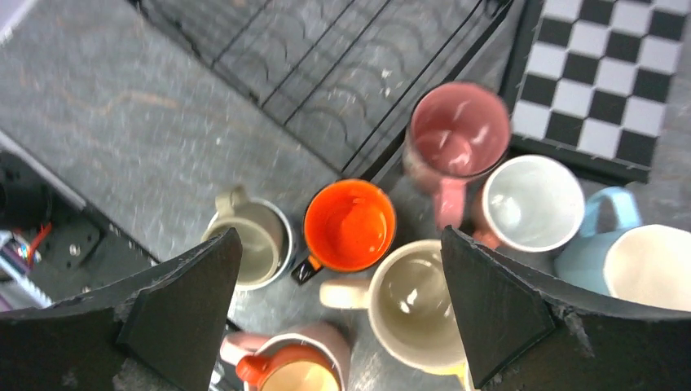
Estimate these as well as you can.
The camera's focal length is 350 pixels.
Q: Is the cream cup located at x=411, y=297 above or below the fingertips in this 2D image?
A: Below
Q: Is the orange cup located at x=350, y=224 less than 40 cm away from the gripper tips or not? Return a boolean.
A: True
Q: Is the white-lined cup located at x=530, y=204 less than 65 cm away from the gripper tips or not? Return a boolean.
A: True
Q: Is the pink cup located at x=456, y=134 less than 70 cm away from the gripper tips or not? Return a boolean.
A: True
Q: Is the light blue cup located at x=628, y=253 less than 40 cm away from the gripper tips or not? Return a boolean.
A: True
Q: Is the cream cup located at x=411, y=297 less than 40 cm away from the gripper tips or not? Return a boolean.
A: True
